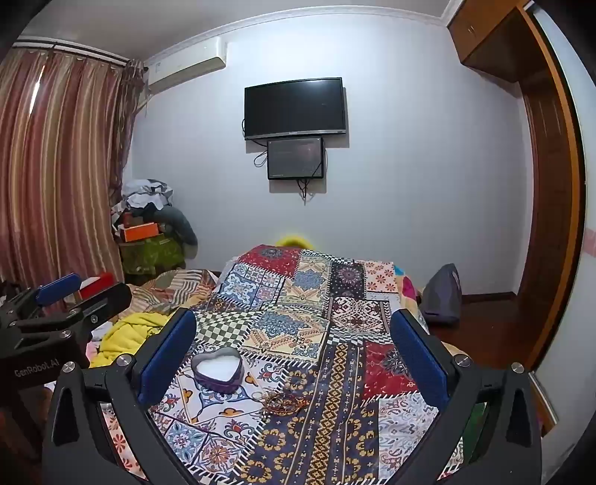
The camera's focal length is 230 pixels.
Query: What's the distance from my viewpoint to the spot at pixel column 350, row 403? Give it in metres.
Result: 0.32 m, roughly.
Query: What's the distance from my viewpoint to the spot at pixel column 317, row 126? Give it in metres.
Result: 1.40 m, roughly.
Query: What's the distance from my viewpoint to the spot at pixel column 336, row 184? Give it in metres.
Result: 1.54 m, roughly.
